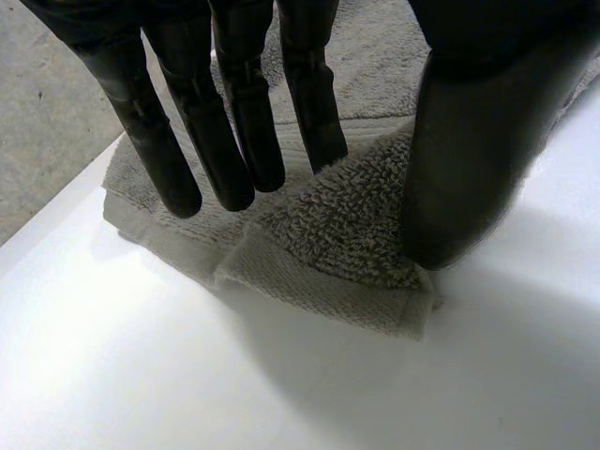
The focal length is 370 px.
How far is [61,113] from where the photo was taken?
0.497 metres

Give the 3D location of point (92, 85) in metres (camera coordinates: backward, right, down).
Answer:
(-0.508, -0.291, -0.199)

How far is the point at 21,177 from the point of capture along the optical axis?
0.490m

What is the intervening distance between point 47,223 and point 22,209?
103mm

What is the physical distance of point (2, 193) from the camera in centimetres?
48.3

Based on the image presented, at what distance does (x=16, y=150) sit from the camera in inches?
18.88

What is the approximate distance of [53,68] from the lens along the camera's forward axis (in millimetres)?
480

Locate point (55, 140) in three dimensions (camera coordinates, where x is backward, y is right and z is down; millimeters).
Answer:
(-501, -337, -121)

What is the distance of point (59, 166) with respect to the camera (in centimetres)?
51.2

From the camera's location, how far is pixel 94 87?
0.510 metres

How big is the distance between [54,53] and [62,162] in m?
0.141

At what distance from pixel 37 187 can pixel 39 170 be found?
0.98 inches

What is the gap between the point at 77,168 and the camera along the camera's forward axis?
524mm

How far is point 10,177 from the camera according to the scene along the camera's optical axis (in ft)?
1.586

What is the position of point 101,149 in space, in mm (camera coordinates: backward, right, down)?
(-535, -291, -115)
